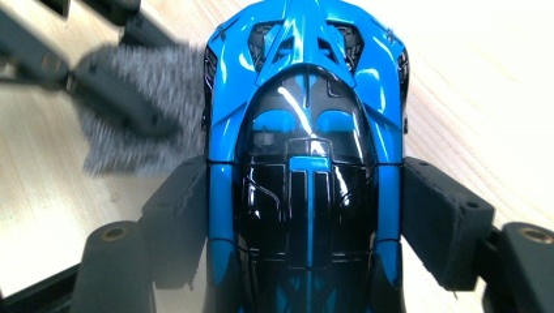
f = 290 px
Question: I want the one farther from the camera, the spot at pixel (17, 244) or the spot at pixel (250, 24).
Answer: the spot at pixel (17, 244)

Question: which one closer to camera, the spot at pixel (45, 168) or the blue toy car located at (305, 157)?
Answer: the blue toy car located at (305, 157)

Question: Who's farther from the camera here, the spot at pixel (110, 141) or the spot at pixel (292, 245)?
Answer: the spot at pixel (110, 141)

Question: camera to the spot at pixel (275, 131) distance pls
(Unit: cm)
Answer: around 7.9 cm

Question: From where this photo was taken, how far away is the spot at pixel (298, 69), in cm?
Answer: around 8.1 cm

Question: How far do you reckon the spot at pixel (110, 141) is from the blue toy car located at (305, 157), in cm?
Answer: around 9.1 cm

